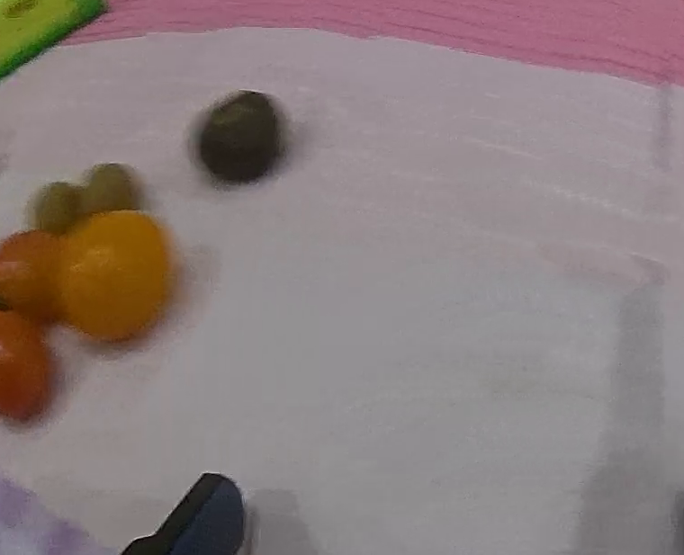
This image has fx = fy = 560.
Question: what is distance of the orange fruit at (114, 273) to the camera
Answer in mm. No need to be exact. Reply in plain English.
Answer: The distance from the camera to the orange fruit at (114, 273) comes out to 144 millimeters.

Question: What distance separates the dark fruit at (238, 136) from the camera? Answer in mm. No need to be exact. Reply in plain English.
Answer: Seen from the camera, the dark fruit at (238, 136) lies at a depth of 189 millimeters.

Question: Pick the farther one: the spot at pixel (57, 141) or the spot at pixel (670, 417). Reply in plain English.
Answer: Comparing how far the spot at pixel (57, 141) and the spot at pixel (670, 417) are from the camera, the farther is the spot at pixel (57, 141).

